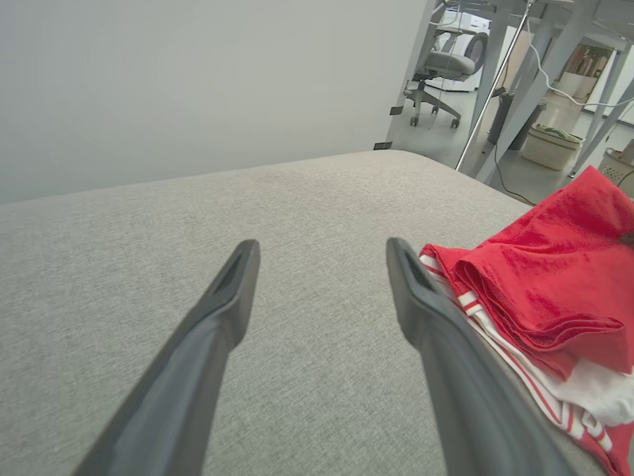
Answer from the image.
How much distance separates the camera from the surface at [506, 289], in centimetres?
Around 27.6 cm.
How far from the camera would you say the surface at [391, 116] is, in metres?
The surface at [391, 116] sits about 0.821 m away.
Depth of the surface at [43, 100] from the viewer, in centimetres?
43.1 cm or so.
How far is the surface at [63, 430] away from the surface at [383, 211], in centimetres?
That's roughly 33.4 cm.
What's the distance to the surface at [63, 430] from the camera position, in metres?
The depth is 0.153 m.
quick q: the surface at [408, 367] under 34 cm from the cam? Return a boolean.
true
